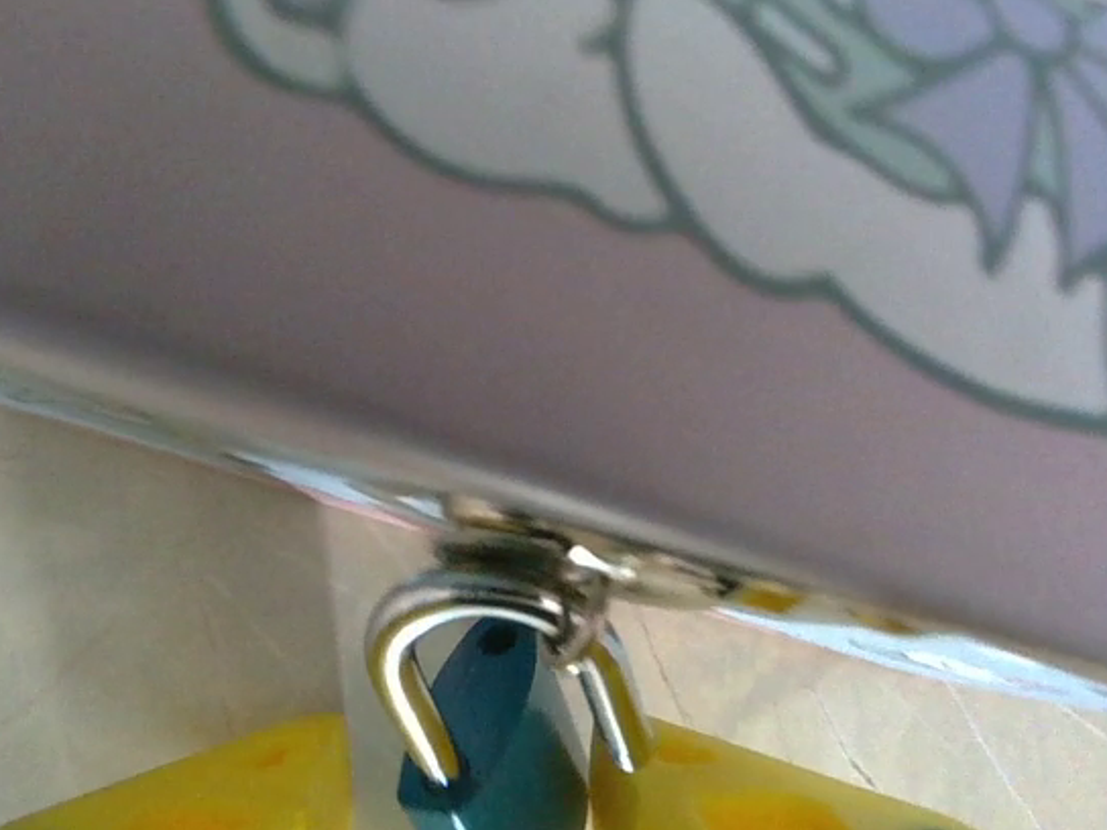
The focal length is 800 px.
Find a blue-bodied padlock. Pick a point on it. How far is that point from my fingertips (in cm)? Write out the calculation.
Where the fingertips would meet: at (469, 755), depth ≈ 9.3 cm
Blue-bodied padlock: at (491, 786), depth ≈ 7.5 cm
Ahead = object depth - fingertip depth = 7.5 - 9.3 = -1.8 cm
Right of the fingertips ≈ 0.2 cm
Down from the fingertips ≈ -0.4 cm
Straight-line distance = √(ahead² + right² + down²) = √((-1.8)² + 0.2² + (-0.4)²) = 1.9 cm
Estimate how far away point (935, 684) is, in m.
0.119
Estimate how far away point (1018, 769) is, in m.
0.121
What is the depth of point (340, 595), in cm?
9.8
